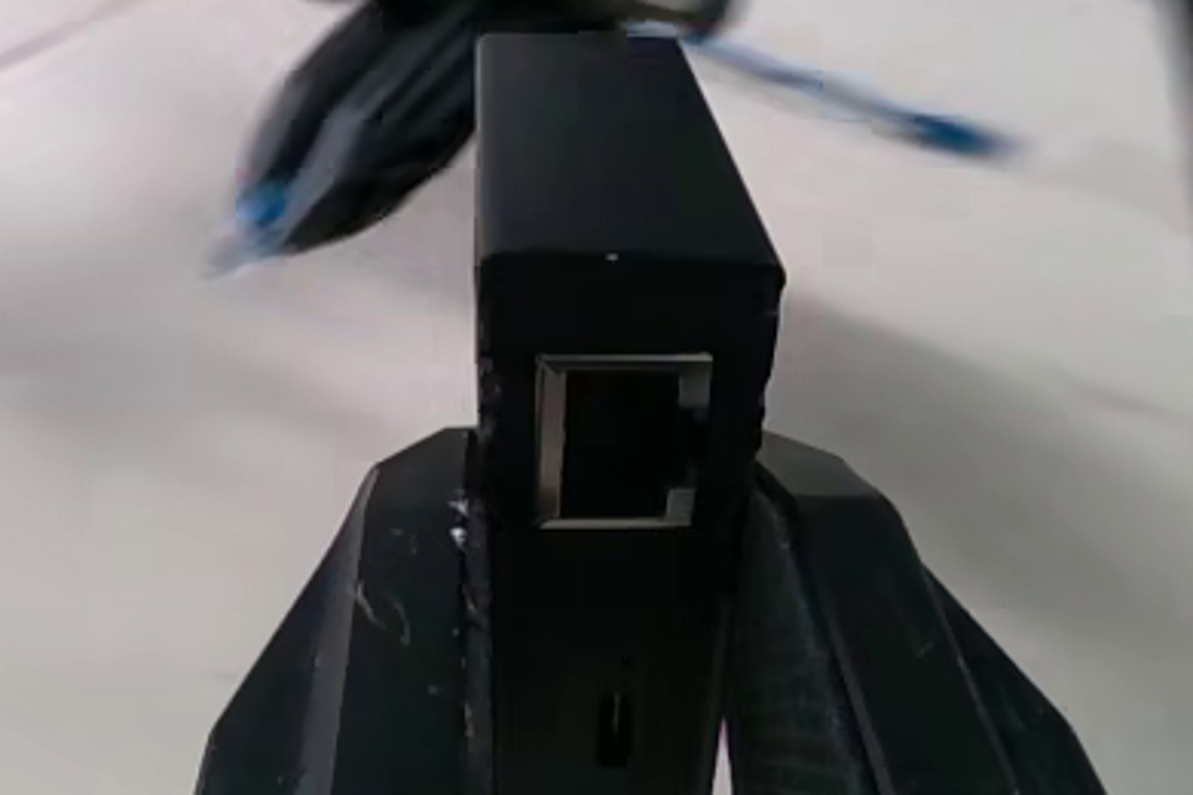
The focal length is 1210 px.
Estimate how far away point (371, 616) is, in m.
0.07
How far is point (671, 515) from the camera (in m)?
0.08
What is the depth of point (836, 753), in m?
0.06
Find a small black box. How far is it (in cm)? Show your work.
Location: (616, 365)
Endpoints: (478, 439), (757, 441)
Size in pixels = √((757 - 478)² + (441 - 439)²) = 279 px
Real size ≈ 1.9 cm
Depth = focal length · real size / size in pixels = 1210 · 1.9 / 279 = 8.2 cm
